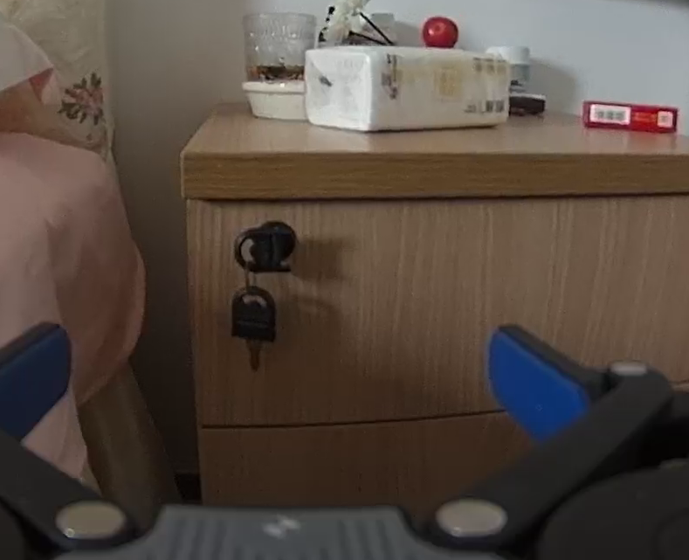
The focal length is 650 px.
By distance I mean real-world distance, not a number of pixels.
<question>What's the as-the-crow-flies distance from pixel (x=365, y=24) to pixel (x=449, y=384)? No need to be exact.</question>
<answer>19 inches</answer>
<question>Report the depth value at pixel (x=43, y=474). No need to be exact.</question>
<answer>Looks like 3 inches.</answer>
<question>How far is pixel (x=114, y=245) to pixel (x=673, y=433)? No need to be exact.</question>
<answer>Around 20 inches, point to point.</answer>
<question>In this picture, how far from the camera is pixel (x=365, y=24)? No need to be exact.</question>
<answer>I'd estimate 28 inches.</answer>
<question>distance camera pixel (x=114, y=245)
No need to be exact.</question>
<answer>About 21 inches.</answer>
<question>So how far is pixel (x=368, y=425) from pixel (x=43, y=474)? No need to be exact.</question>
<answer>It's about 14 inches.</answer>
<question>depth of pixel (x=673, y=433)
No need to be exact.</question>
<answer>Maybe 4 inches.</answer>
